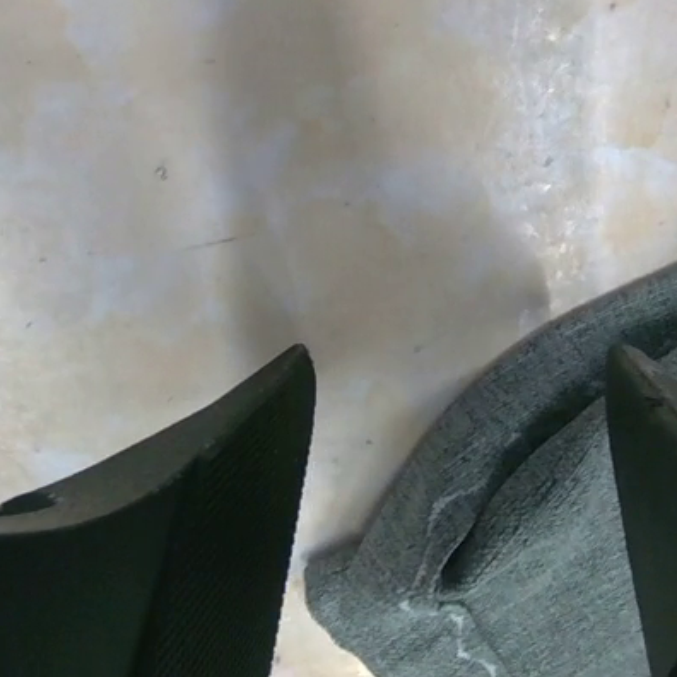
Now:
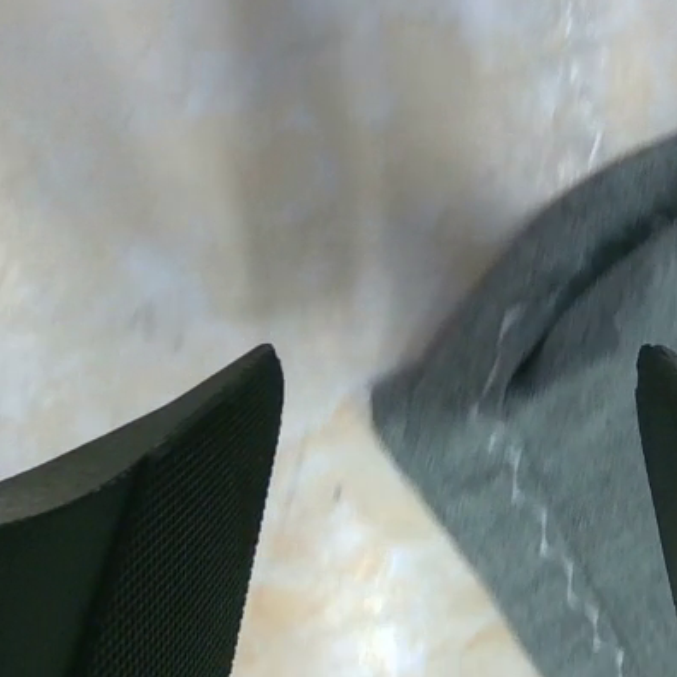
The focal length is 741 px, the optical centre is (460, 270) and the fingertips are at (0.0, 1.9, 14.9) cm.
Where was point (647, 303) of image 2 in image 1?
[581, 479]
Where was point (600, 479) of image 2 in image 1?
[550, 625]
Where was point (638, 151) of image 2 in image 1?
[569, 312]
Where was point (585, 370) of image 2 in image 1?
[522, 549]
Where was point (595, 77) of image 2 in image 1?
[524, 248]
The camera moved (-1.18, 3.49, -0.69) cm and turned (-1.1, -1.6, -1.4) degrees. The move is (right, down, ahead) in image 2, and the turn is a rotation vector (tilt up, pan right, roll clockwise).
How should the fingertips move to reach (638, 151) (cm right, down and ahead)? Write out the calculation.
Same point in image 1: (569, 312)
Lens distortion: small
Without the rotation = (569, 312) rotated by (1.1, 1.6, 1.4) degrees = (589, 301)
Disparity in y = 301 - 151 = 150 px
Pixels from centre = 301 - 270 = 31 px
Depth = (focal length * move down - pixels from centre * move ahead) / disparity = (741 * 3.49 - 31 * (-0.69)) / 150 = (2586.09 - (-21.39)) / 150 = 2607.48 / 150 = 17.4 cm
Right of the camera = (x - centre x) * depth / focal length = (638 - 460) * 17.4 / 741 = 4.2 cm
Down from the camera = (y - centre y) * depth / focal length = (151 - 270) * 17.4 / 741 = -2.8 cm
From the fingertips = (right, down, depth) - fingertips = (4.2, -2.8, 17.4) - (0.0, 1.9, 14.9) = (4.2, -4.7, 2.5) cm
Between the fingers? no
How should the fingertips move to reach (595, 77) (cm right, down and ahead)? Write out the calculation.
Same point in image 1: (524, 248)
Lens distortion: small
Without the rotation = (524, 248) rotated by (1.1, 1.6, 1.4) degrees = (546, 235)
Disparity in y = 235 - 77 = 158 px
Pixels from centre = 235 - 270 = -35 px
Depth = (focal length * move down - pixels from centre * move ahead) / disparity = (741 * 3.49 - (-35) * (-0.69)) / 158 = (2586.09 - 24.15) / 158 = 2561.94 / 158 = 16.2 cm
Right of the camera = (x - centre x) * depth / focal length = (595 - 460) * 16.2 / 741 = 3.0 cm
Down from the camera = (y - centre y) * depth / focal length = (77 - 270) * 16.2 / 741 = -4.2 cm
From the fingertips = (right, down, depth) - fingertips = (3.0, -4.2, 16.2) - (0.0, 1.9, 14.9) = (3.0, -6.1, 1.3) cm
Between the fingers? no
